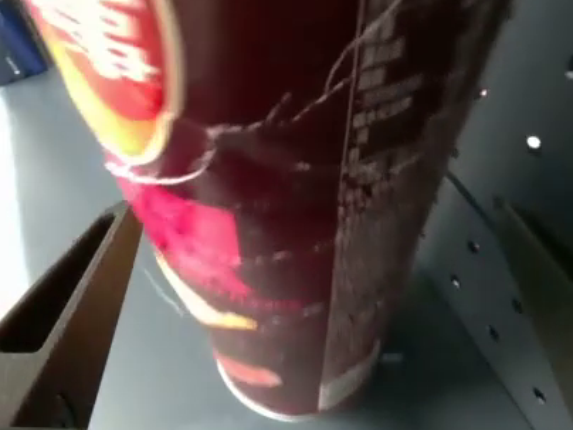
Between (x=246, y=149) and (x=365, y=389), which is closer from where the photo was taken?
(x=246, y=149)

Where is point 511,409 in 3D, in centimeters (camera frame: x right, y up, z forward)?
(8.3, -7.2, 16.8)

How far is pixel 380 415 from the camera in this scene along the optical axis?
0.176 m

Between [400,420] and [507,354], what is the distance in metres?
0.047

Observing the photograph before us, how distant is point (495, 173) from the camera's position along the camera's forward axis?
5.00 inches

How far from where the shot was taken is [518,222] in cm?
11.2

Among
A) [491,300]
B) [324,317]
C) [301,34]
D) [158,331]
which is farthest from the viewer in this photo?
[158,331]

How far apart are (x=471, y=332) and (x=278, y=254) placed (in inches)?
4.90

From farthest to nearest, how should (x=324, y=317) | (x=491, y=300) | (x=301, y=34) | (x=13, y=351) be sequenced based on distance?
(x=491, y=300)
(x=324, y=317)
(x=13, y=351)
(x=301, y=34)

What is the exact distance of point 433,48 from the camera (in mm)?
60

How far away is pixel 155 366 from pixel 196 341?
20mm

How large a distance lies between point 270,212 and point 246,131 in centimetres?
1.8

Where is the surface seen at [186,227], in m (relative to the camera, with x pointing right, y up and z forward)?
(-0.018, -0.002, 0.085)

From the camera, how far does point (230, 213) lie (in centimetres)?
7.8

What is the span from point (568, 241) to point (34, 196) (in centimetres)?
25.1

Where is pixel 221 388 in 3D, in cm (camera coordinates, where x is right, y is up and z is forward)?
(-2.6, -7.1, 19.0)

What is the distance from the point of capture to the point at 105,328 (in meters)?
0.098

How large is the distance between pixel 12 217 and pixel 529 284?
0.808 ft

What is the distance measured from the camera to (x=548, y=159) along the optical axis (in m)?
0.107

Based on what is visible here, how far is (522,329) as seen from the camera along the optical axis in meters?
0.146

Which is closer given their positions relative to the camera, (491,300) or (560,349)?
(560,349)

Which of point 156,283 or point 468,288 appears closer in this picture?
point 468,288

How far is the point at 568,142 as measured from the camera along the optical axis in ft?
0.327
